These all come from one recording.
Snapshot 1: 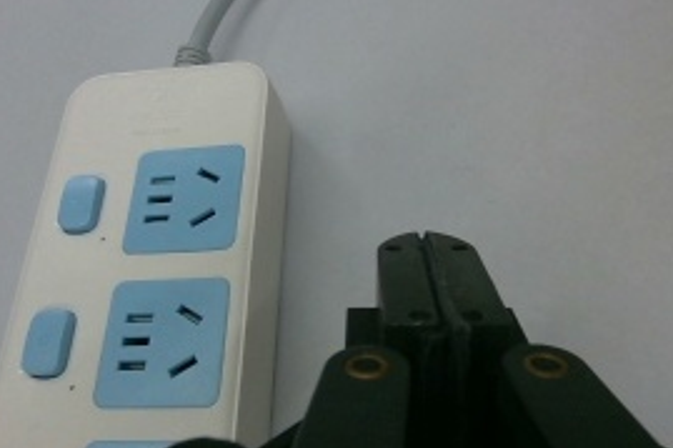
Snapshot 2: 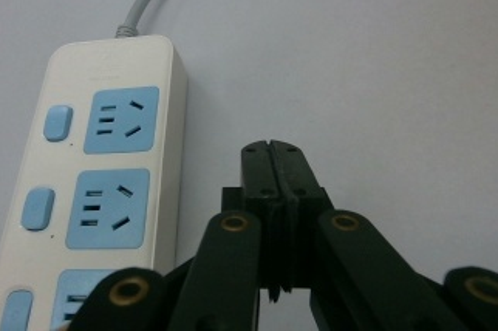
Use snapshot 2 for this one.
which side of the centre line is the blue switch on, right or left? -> left
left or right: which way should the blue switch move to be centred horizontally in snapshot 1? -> right
